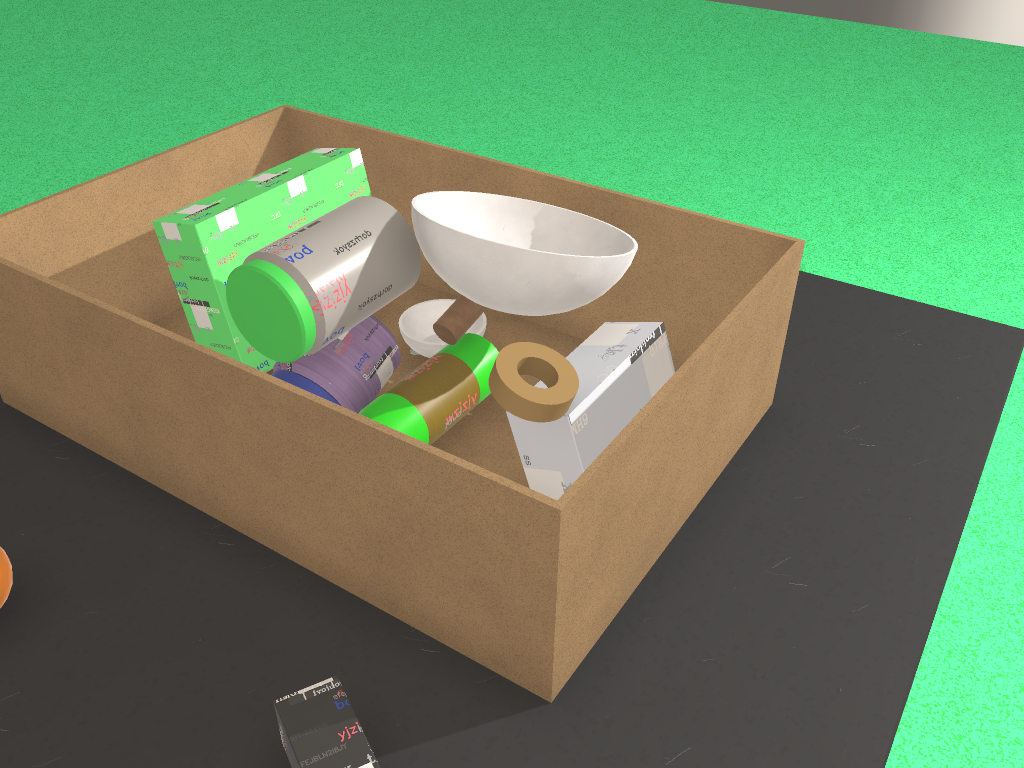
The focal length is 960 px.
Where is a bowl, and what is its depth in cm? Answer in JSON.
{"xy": [515, 267], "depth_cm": 72.4}
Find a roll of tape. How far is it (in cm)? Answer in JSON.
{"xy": [527, 395], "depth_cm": 67.8}
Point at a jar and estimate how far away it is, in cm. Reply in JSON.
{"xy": [323, 279], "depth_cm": 71.9}
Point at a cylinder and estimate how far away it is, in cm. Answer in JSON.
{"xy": [457, 320], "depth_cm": 85.6}
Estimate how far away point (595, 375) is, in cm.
75.2
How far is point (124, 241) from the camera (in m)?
0.944
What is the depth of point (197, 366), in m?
0.671
